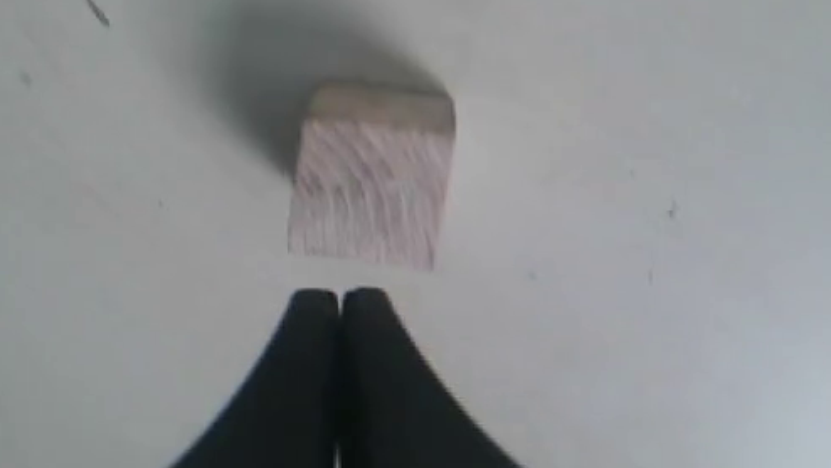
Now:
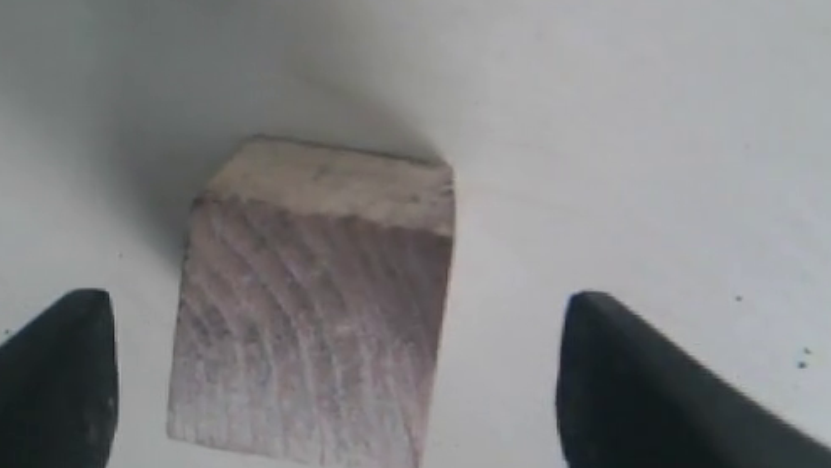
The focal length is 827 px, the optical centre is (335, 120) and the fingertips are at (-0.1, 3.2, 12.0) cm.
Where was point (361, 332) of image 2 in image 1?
[401, 189]
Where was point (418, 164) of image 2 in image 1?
[431, 96]
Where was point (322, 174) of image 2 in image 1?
[375, 101]
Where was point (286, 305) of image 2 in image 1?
[358, 174]
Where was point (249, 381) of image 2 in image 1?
[336, 217]
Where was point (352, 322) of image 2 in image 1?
[396, 183]
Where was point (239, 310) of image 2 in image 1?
[331, 177]
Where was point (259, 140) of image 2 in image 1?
[333, 82]
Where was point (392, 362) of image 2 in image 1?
[419, 205]
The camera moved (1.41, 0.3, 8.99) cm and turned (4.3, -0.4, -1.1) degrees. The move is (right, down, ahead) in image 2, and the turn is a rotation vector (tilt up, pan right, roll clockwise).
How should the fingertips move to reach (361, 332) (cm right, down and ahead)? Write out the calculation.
Match in image 1: (401, 189)
Lens distortion: small
Without the rotation = (401, 189) rotated by (-4.3, 0.4, 1.1) degrees = (406, 253)
Shift in y = 253 − 332 = -79 px
Pixels from centre = 253 − 120 = 133 px
Depth = (focal length × move down − pixels from centre × move ahead) ÷ shift = (827 × 0.3 − 133 × 8.99) ÷ (-79) = (248.1 − 1195.67) ÷ (-79) = -947.57 ÷ (-79) = 12.0 cm
Right of the camera = (x − centre x) × depth ÷ focal length = (361 − 335) × 12.0 ÷ 827 = 0.4 cm
Down from the camera = (y − centre y) × depth ÷ focal length = (332 − 120) × 12.0 ÷ 827 = 3.1 cm
Offset = (right, down, depth) − fingertips = (0.4, 3.1, 12.0) − (-0.1, 3.2, 12.0) = (0.5, -0.1, 0.0) cm
Between the fingers? yes
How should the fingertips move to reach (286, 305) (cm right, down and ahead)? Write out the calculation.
Match in image 1: (358, 174)
Lens distortion: small
Without the rotation = (358, 174) rotated by (-4.3, 0.4, 1.1) degrees = (362, 237)
Shift in x = 362 − 286 = 76 px
Pixels from centre = 362 − 335 = 27 px
Depth = (focal length × move right − pixels from centre × move ahead) ÷ shift = (827 × 1.41 − 27 × 8.99) ÷ 76 = (1166.07 − 242.73) ÷ 76 = 923.34 ÷ 76 = 12.1 cm
Right of the camera = (x − centre x) × depth ÷ focal length = (286 − 335) × 12.1 ÷ 827 = -0.7 cm
Down from the camera = (y − centre y) × depth ÷ focal length = (305 − 120) × 12.1 ÷ 827 = 2.7 cm
Offset = (right, down, depth) − fingertips = (-0.7, 2.7, 12.1) − (-0.1, 3.2, 12.0) = (-0.6, -0.5, 0.1) cm
Between the fingers? yes
